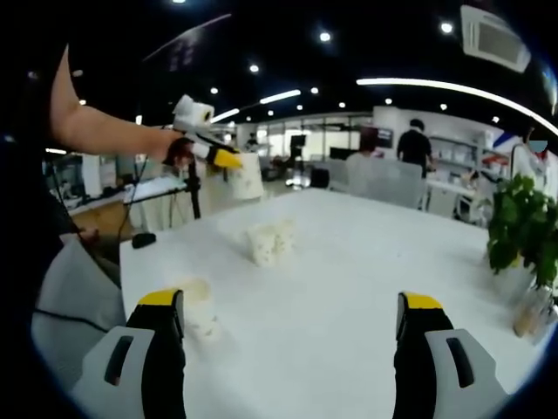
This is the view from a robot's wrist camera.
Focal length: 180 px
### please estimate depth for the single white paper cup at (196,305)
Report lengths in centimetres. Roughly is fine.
19

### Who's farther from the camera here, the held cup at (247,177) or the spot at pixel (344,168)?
spot at pixel (344,168)

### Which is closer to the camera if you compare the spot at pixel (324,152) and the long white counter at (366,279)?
long white counter at (366,279)

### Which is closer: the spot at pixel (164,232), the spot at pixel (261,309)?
spot at pixel (261,309)

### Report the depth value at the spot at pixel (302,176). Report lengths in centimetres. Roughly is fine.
518

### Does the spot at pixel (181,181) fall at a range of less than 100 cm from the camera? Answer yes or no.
Yes.

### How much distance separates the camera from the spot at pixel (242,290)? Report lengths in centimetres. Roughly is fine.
34

